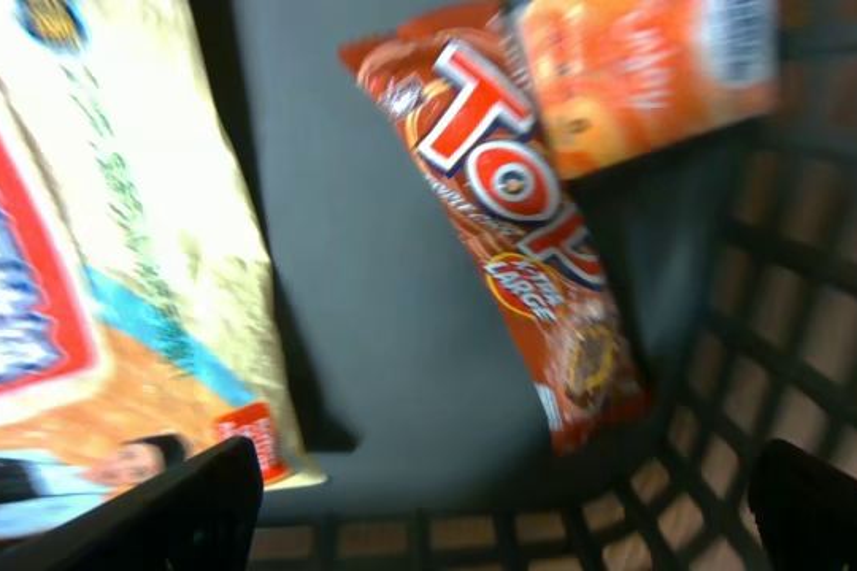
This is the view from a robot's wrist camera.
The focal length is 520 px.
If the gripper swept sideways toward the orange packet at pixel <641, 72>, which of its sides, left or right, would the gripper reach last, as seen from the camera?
right
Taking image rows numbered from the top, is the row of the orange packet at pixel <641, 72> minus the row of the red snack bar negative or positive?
negative
